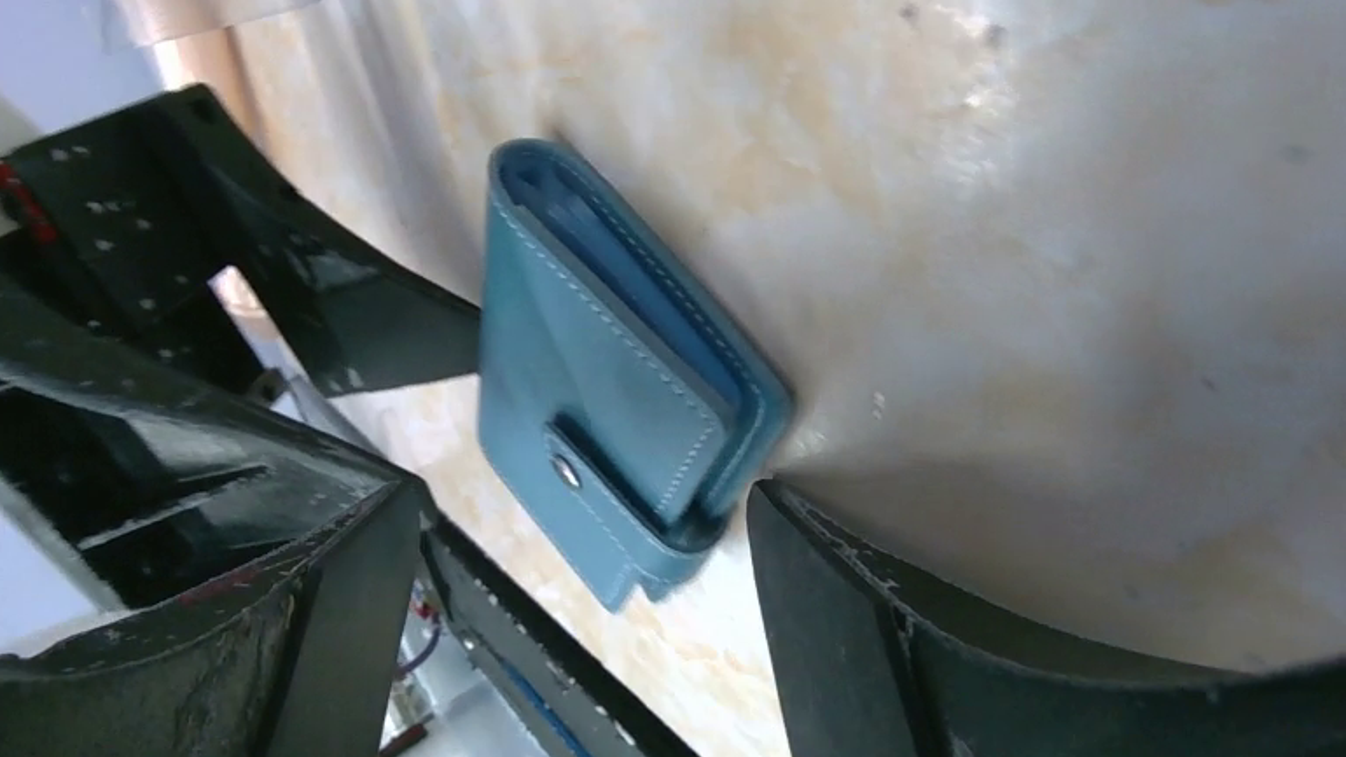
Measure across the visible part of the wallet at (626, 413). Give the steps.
Physical span ~ 7.5 cm
Endpoints: (485, 245), (723, 529)
Span in pixels = sqrt((723 - 485)**2 + (529 - 245)**2) = 371 px
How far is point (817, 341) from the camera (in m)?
0.12
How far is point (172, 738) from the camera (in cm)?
6.0
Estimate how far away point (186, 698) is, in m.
0.06
